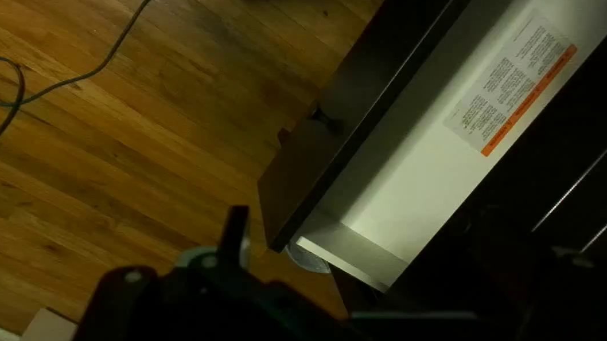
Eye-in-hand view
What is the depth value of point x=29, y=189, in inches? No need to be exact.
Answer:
53
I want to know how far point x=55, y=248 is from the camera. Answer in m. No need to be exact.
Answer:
1.43
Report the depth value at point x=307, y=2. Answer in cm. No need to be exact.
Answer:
131
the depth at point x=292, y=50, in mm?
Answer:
1346
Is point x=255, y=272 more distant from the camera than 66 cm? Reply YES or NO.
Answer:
YES
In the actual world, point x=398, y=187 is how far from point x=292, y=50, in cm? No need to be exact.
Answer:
80
